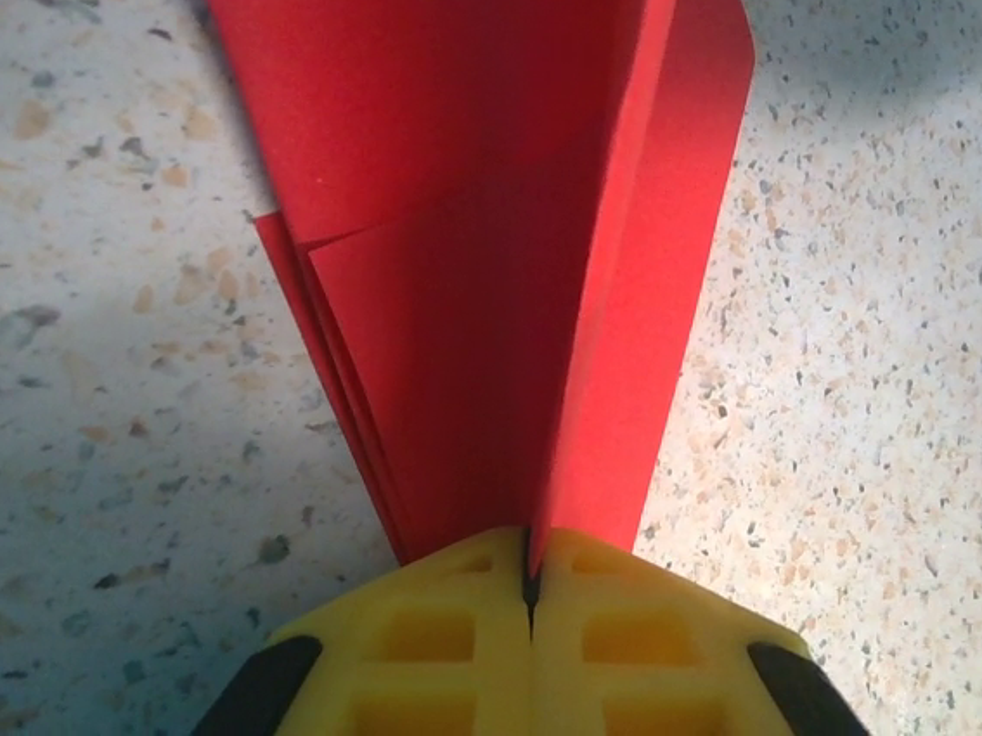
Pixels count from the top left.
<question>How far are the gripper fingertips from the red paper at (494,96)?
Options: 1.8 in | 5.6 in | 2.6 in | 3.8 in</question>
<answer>2.6 in</answer>
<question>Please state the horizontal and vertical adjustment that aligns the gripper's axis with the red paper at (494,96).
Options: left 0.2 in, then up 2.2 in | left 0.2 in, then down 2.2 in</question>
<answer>left 0.2 in, then up 2.2 in</answer>
